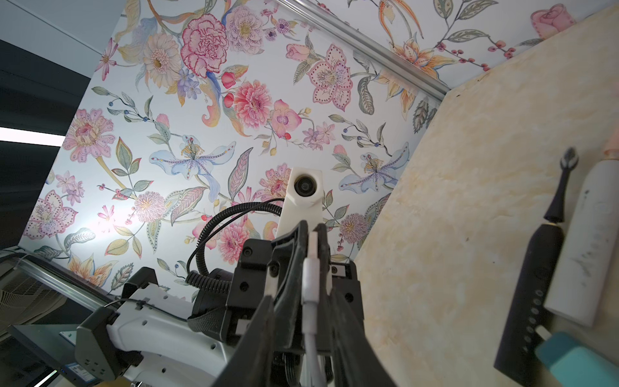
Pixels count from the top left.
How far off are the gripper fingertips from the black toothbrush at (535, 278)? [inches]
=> Roughly 9.1 in.
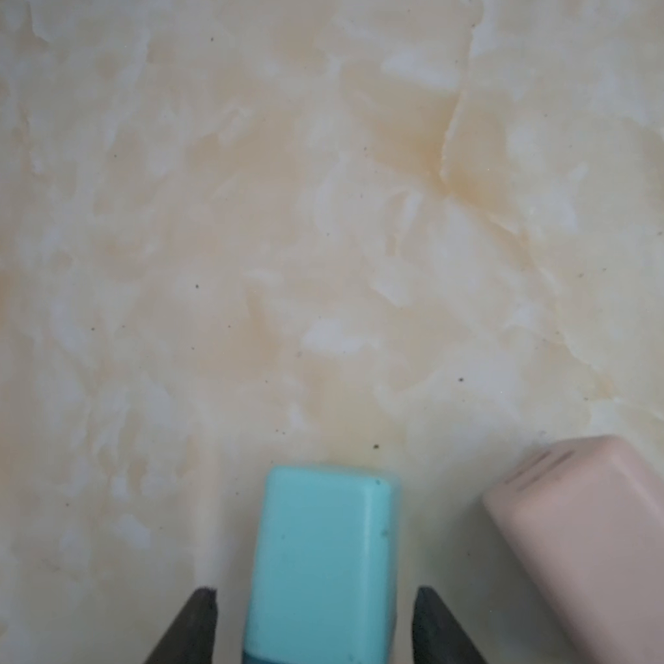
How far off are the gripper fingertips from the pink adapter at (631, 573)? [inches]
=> Roughly 2.3 in.
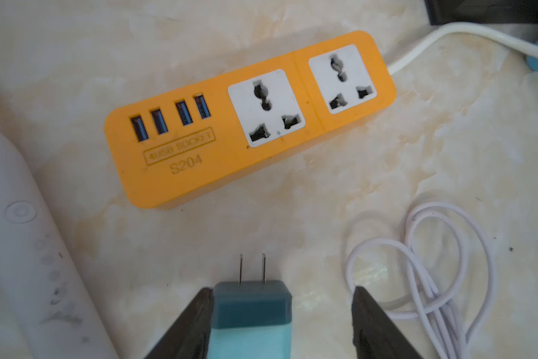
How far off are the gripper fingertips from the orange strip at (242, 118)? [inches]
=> Roughly 3.2 in.
